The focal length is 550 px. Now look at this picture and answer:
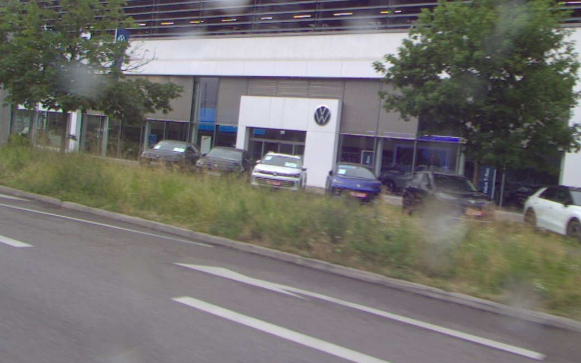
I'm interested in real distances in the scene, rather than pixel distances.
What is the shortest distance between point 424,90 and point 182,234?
9.84 metres

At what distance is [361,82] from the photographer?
29834 mm

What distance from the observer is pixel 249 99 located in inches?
1336

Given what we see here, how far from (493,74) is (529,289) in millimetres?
9814

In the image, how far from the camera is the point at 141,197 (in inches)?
502

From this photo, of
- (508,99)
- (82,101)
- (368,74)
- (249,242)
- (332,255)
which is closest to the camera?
(332,255)

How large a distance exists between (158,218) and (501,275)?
708cm

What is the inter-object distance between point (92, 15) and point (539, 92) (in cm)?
1396

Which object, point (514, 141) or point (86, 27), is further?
point (86, 27)

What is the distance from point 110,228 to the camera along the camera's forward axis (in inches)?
417

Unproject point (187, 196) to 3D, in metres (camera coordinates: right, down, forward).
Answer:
(-2.18, 0.30, 11.96)

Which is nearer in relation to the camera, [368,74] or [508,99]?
[508,99]

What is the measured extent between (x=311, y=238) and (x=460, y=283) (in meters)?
2.80

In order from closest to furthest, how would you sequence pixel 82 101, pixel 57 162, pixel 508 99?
pixel 82 101
pixel 57 162
pixel 508 99

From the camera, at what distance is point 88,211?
1249 centimetres

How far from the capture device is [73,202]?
13.1 metres

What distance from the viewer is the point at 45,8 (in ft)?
56.1

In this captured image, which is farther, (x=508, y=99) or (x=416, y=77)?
(x=508, y=99)

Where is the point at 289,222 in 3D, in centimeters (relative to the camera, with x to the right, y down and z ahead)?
(0, 72, 1005)

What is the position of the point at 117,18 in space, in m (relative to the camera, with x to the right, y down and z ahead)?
(-5.30, -4.83, 17.35)

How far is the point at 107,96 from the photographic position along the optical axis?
53.3 feet

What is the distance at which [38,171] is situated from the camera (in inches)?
619

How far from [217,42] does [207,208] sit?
26770 millimetres
